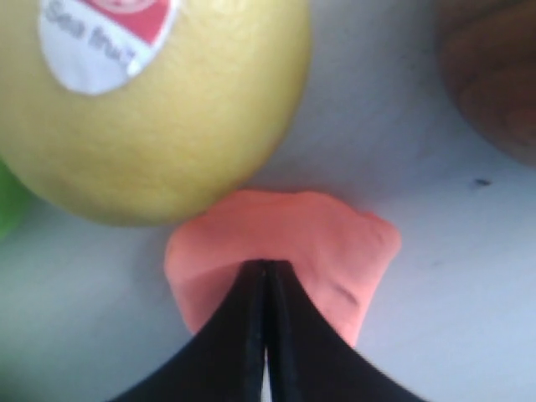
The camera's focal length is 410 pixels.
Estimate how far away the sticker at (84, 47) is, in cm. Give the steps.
Actual span ≈ 1.4 cm
Endpoints: (42, 47), (162, 47)
Span in the image = 162 - 42 = 120 px
Distance = focal length · actual span / span in the image = 410 · 1.4 / 120 = 4.8 cm
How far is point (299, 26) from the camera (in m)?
0.06
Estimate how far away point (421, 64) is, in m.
0.11
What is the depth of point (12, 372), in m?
0.14
